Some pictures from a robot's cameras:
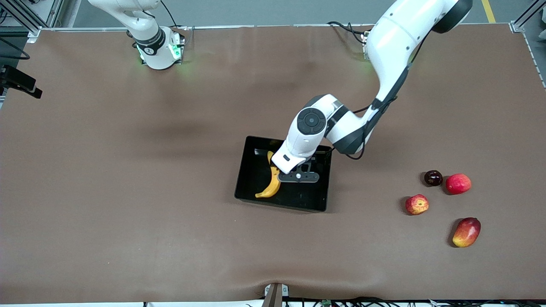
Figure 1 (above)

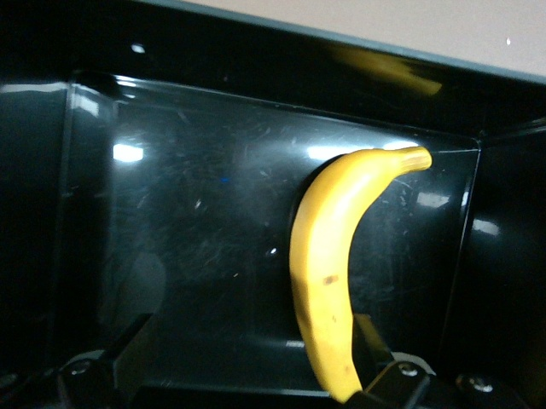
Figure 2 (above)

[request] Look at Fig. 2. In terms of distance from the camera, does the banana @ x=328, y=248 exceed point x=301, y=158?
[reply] nope
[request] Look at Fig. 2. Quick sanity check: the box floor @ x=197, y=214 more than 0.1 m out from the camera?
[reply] yep
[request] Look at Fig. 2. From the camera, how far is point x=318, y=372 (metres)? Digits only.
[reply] 0.219
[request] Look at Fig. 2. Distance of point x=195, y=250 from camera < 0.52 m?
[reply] yep
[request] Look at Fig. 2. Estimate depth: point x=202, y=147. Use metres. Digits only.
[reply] 0.230
